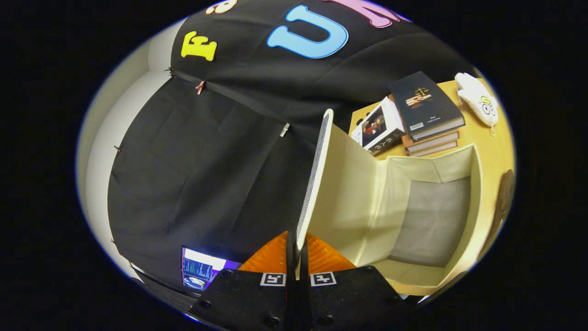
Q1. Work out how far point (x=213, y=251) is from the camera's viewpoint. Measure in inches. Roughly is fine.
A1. 26 in

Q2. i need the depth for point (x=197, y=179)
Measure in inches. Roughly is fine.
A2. 29 in

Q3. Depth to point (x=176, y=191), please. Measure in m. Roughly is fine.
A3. 0.65 m

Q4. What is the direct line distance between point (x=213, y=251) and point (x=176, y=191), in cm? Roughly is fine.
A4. 46 cm

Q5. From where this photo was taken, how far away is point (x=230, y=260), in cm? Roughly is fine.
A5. 69 cm

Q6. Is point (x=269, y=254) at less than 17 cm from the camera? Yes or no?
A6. yes

